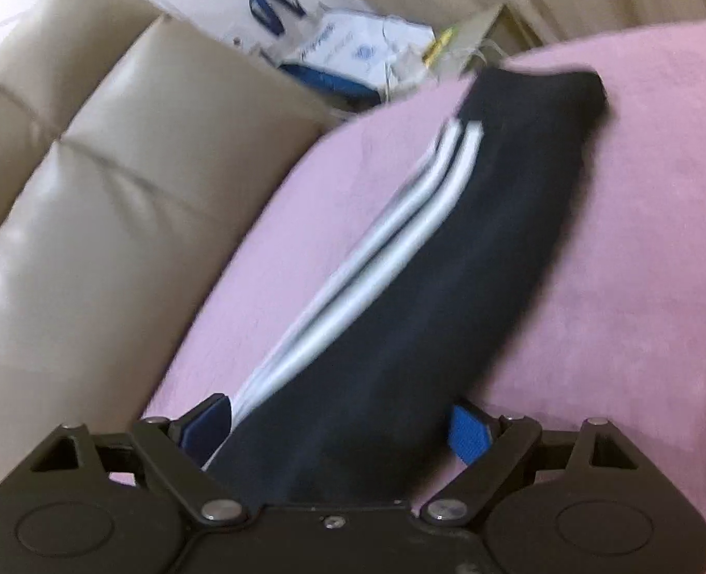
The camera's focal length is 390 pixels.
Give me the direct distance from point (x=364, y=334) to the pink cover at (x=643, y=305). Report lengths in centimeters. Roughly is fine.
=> Around 12cm.
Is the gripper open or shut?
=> It is open
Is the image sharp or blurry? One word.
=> Blurry
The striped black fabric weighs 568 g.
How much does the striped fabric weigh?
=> 568 g
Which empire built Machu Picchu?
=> Machu Picchu was built by the Inca Empire.
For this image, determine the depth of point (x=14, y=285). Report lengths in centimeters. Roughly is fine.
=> Around 36cm.
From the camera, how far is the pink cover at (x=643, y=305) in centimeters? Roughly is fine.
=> Around 10cm.
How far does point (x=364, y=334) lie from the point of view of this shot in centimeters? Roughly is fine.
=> Around 18cm.
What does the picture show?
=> A robot gripper is over a black piece of fabric with white stripes lying on a pink surface, next to a beige padded headboard or cushion.
